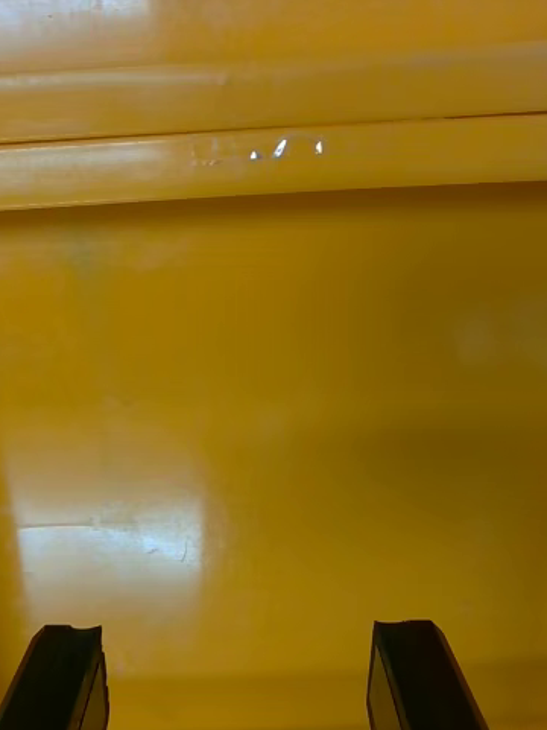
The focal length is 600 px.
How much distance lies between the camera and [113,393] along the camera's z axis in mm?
231

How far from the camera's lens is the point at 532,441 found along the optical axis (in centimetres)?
24.7

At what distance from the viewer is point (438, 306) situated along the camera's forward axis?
0.736 ft

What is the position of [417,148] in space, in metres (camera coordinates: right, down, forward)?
(0.034, -0.051, 0.142)

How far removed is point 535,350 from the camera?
9.17 inches

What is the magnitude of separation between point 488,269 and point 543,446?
8.0cm

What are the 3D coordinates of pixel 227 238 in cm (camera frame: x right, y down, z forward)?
(-1.7, -4.5, 21.1)

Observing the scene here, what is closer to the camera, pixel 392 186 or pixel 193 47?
pixel 392 186

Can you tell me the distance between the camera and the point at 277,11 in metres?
0.187

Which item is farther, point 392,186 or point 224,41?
point 224,41

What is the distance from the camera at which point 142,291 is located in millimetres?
217

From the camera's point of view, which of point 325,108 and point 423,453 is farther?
point 423,453

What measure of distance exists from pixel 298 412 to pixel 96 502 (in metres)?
0.094

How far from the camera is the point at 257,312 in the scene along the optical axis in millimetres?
222

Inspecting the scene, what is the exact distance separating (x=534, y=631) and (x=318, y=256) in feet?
0.683

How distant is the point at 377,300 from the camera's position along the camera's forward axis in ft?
0.729

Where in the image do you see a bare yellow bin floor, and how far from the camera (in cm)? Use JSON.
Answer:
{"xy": [260, 394], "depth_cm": 23.4}

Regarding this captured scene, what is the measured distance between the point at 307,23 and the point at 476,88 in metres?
0.076
